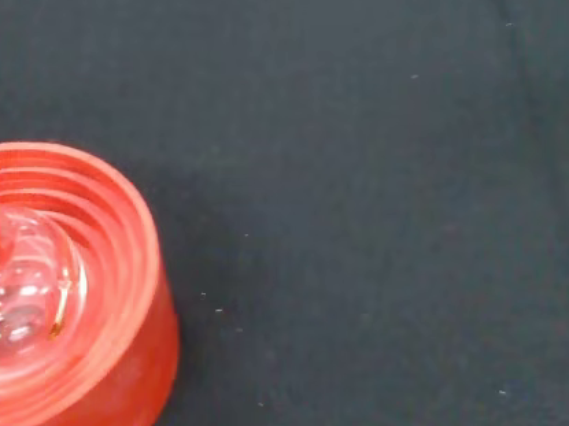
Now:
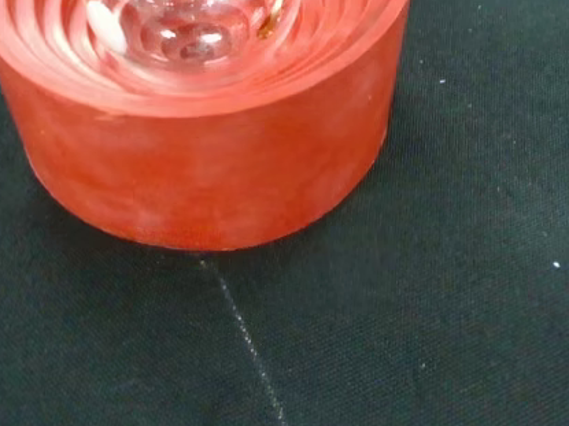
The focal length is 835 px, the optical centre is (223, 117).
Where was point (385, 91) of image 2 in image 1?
[159, 353]
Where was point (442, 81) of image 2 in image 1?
[218, 310]
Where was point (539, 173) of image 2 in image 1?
[291, 384]
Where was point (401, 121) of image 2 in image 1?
[188, 352]
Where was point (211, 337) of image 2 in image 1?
out of view
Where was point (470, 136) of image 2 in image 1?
[241, 358]
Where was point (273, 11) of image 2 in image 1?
[57, 320]
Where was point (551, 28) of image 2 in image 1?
[301, 246]
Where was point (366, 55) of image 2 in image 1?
[125, 355]
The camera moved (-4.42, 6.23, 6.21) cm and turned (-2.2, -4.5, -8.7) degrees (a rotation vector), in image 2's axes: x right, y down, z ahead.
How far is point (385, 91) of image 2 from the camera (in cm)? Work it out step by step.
Same point in image 1: (159, 353)
Lens distortion: small
With the camera's turn undone = (159, 353) rotated by (2.2, 4.5, 8.7) degrees = (193, 311)
Shift in y = 311 - 91 = 220 px
Pixels from centre = 311 - 117 = 194 px
Depth = (focal length * move down - pixels from centre * move ahead) / shift = (835 * 6.23 - 194 * 6.21) / 220 = (5202.05 - 1204.74) / 220 = 3997.31 / 220 = 18.2 cm
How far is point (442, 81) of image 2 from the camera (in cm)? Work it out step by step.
Same point in image 1: (218, 310)
Lens distortion: small
With the camera's turn undone = (218, 310) rotated by (2.2, 4.5, 8.7) degrees = (257, 279)
Shift in y = 279 - 81 = 198 px
Pixels from centre = 279 - 117 = 162 px
Depth = (focal length * move down - pixels from centre * move ahead) / shift = (835 * 6.23 - 162 * 6.21) / 198 = (5202.05 - 1006.02) / 198 = 4196.03 / 198 = 21.2 cm
